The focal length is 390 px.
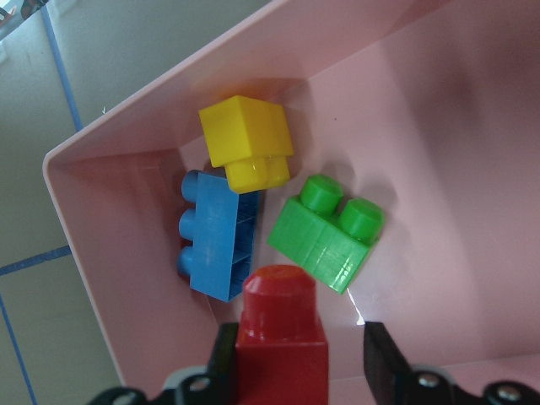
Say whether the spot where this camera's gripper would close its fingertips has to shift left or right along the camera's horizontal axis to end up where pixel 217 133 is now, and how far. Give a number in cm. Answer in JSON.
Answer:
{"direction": "left", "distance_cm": 4.6}

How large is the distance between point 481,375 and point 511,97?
0.566ft

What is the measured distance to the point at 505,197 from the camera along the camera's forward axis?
0.787 ft

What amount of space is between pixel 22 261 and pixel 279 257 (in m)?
0.350

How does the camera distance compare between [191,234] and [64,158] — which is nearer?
[64,158]

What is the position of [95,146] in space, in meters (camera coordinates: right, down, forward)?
(-0.121, -0.039, 0.270)

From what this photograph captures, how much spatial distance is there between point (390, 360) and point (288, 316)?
35 millimetres

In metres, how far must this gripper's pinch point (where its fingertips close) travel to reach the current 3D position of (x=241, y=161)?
0.126

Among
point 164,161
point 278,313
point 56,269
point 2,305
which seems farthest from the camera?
point 2,305

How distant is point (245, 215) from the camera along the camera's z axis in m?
0.297

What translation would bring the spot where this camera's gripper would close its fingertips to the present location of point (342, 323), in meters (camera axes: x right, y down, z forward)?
(0.042, 0.035, 0.140)

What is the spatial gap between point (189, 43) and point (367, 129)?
16.6 cm

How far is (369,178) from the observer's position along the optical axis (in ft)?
0.902

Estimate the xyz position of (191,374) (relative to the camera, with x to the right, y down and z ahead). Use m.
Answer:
(-0.023, 0.050, 0.115)

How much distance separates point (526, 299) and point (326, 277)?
0.125 metres

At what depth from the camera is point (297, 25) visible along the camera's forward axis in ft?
0.650

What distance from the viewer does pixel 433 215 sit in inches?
10.23

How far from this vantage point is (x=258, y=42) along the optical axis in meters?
0.201

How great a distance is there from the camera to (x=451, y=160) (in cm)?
25.0

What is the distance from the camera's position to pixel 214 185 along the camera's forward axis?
0.290 metres

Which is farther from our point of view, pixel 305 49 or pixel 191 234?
pixel 191 234

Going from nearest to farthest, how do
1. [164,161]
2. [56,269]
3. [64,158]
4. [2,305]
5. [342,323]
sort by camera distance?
1. [64,158]
2. [342,323]
3. [164,161]
4. [56,269]
5. [2,305]

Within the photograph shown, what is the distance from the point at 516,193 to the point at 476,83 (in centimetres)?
7.1

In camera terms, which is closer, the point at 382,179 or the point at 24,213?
the point at 382,179

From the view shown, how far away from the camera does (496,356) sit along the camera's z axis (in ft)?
0.838

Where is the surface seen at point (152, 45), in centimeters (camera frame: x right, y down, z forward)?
(-10.4, -13.7, 34.1)

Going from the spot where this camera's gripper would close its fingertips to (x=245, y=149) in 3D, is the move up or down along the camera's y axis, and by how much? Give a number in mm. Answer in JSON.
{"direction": "up", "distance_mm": 90}
